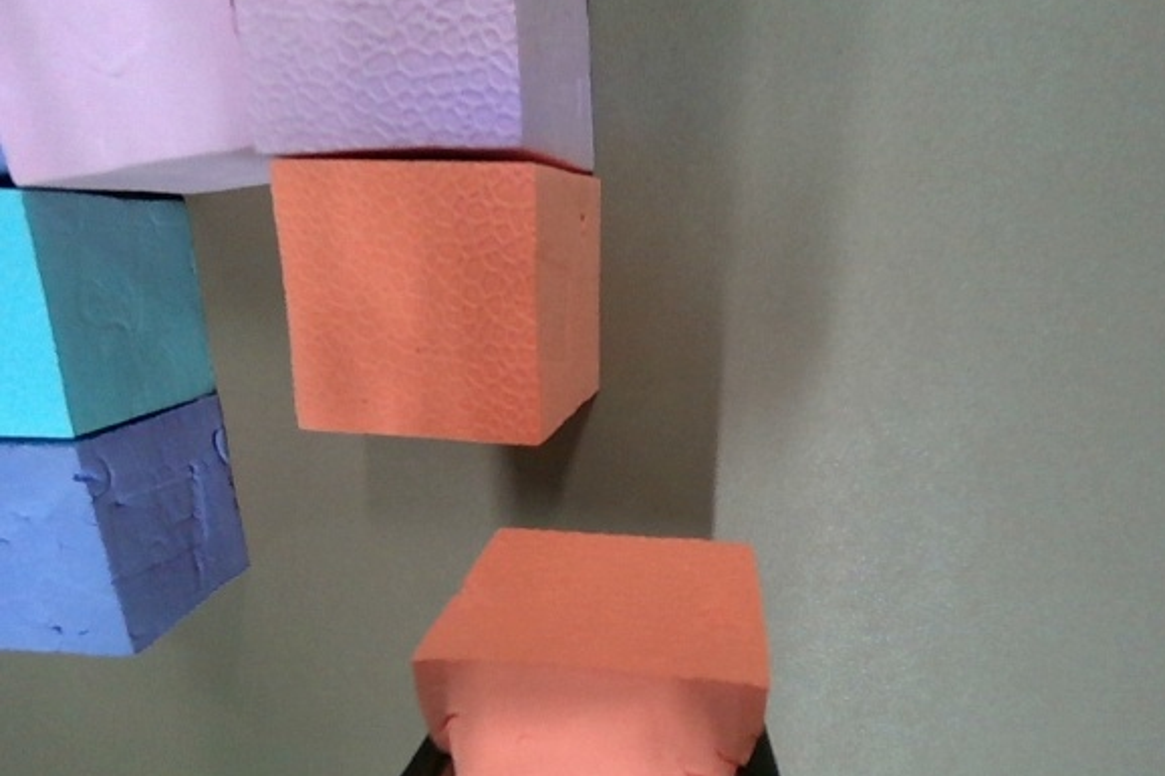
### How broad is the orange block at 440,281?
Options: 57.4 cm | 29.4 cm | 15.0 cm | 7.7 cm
7.7 cm

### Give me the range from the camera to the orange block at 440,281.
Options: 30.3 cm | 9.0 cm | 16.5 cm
16.5 cm

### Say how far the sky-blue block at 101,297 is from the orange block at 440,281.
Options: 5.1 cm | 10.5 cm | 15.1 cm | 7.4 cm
10.5 cm

